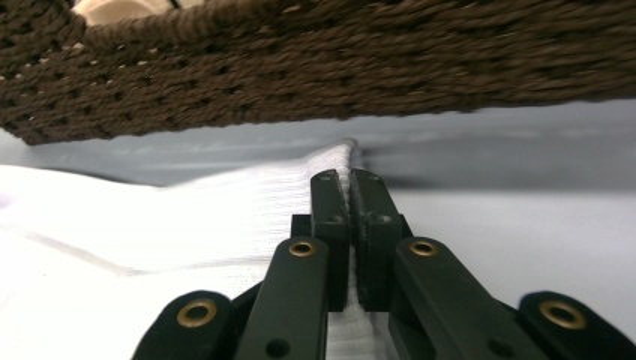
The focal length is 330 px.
How far away does the sock located at (186, 218) sit from the point where this was shot?
Answer: 5.3 in
Estimate how far from the lens the spot at pixel (89, 239) is.
Answer: 5.8 in
Is the spot at pixel (572, 320) or the spot at pixel (512, 113) the nearer one?
Answer: the spot at pixel (572, 320)
What's the depth of the spot at pixel (83, 156) in this frame?
Answer: 8.0 in
Give me the depth of the spot at pixel (270, 209).
Answer: 4.7 in
